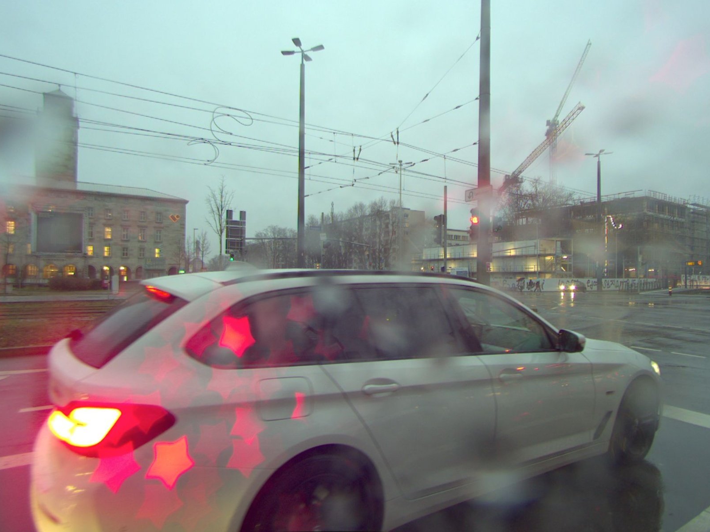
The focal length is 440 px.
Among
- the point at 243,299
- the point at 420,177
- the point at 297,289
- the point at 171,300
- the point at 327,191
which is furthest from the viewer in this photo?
the point at 327,191

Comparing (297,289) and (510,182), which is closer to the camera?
(297,289)

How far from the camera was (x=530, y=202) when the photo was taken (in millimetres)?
14893

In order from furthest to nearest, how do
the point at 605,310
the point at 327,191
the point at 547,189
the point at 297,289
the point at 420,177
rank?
the point at 327,191 → the point at 420,177 → the point at 547,189 → the point at 605,310 → the point at 297,289

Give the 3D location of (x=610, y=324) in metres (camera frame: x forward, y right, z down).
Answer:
(3.81, 2.16, 0.48)

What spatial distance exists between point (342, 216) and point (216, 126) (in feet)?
71.9

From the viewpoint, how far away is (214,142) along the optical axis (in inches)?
84.0

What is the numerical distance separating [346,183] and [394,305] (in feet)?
70.6

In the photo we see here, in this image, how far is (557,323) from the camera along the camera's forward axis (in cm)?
394

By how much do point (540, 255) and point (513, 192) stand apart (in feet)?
223

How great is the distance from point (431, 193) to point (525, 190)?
3.08 metres

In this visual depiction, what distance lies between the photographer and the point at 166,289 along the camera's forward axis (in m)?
1.99

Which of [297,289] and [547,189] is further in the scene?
[547,189]

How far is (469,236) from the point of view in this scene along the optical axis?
50.8 ft

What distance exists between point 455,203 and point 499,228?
1702mm

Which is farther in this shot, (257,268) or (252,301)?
(257,268)

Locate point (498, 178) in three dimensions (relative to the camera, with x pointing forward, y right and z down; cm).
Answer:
(1500, 481, -283)

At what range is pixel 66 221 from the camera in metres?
46.0

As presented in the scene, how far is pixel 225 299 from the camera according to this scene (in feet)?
6.64

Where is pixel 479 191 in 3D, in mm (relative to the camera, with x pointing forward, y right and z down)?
(15203, 4240, -2441)

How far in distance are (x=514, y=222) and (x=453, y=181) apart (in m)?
2.48

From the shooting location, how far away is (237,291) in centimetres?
207

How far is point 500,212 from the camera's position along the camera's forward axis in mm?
14988
